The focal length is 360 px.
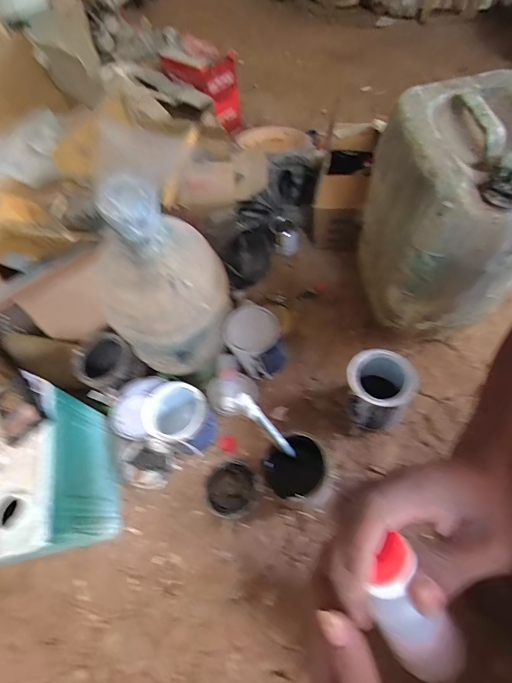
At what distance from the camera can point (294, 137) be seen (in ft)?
3.959

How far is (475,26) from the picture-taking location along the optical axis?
168.1 cm

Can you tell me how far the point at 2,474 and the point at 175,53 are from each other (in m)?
1.330

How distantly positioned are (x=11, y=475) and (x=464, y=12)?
2536 millimetres

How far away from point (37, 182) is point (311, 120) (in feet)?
3.432

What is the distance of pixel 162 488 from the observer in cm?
72.5

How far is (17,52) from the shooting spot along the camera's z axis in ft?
3.444

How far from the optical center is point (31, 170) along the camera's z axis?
1.006 meters

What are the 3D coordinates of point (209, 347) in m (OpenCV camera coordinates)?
(-0.094, 0.013, 0.732)

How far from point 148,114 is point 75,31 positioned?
923mm

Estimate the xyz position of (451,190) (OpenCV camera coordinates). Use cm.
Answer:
(25.1, -19.4, 46.3)

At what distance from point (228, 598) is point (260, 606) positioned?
56mm

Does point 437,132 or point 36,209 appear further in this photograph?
point 36,209

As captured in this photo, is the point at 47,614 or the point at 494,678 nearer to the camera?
the point at 494,678

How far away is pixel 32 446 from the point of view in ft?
1.696

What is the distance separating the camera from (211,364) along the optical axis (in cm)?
78.9

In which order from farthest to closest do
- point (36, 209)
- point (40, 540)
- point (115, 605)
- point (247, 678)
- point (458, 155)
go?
point (36, 209) > point (115, 605) > point (247, 678) > point (458, 155) > point (40, 540)

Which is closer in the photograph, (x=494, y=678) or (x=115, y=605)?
(x=494, y=678)

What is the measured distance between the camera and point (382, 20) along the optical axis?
1.654 meters

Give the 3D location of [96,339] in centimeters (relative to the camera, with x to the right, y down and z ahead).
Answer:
(-32.7, -0.4, 74.2)

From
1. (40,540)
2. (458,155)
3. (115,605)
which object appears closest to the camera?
(40,540)

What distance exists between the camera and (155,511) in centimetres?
70.4

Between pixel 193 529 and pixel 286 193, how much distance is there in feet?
2.681
